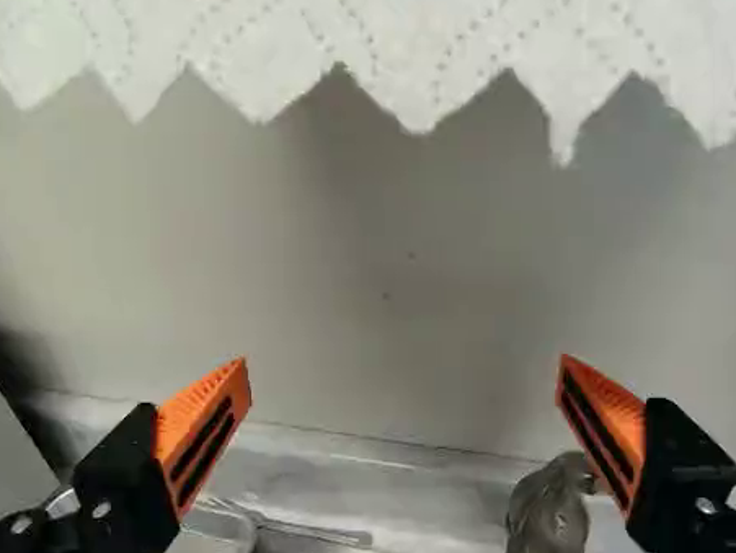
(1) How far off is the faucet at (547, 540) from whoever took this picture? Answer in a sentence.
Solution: It's 217 mm away.
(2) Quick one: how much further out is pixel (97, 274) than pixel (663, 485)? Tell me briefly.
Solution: About 276 mm further away.
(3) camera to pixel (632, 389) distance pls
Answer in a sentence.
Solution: Its depth is about 293 mm.
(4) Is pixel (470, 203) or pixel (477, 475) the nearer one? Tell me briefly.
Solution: Should be pixel (470, 203).
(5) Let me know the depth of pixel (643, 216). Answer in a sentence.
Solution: It's about 233 mm away.
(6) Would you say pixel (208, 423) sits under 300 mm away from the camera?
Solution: Yes
